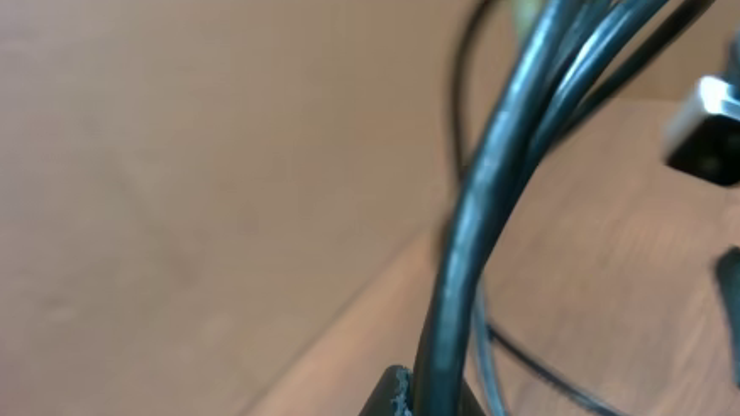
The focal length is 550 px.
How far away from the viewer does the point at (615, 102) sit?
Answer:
934 mm
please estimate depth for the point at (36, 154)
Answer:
441 mm
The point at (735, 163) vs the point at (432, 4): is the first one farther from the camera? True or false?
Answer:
False
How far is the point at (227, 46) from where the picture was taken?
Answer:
538 mm
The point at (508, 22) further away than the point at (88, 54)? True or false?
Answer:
True
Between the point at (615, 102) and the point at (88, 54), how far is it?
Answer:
815 mm
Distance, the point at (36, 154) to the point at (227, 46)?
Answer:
189 mm
